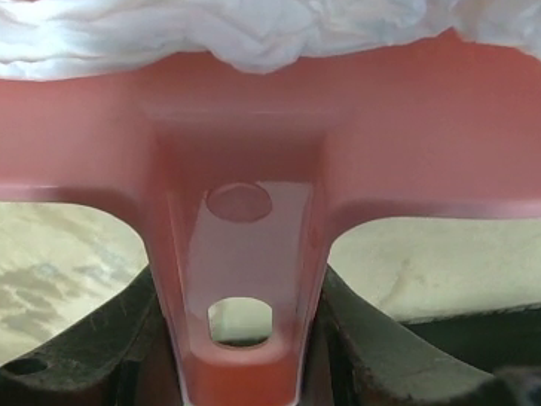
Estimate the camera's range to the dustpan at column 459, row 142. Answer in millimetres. 79 millimetres
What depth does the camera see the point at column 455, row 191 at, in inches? 3 inches
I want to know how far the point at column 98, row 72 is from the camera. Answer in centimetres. 8 centimetres
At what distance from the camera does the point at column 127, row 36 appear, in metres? 0.07 metres
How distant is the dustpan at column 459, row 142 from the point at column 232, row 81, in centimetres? 3 centimetres
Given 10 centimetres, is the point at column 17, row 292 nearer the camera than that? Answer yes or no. No
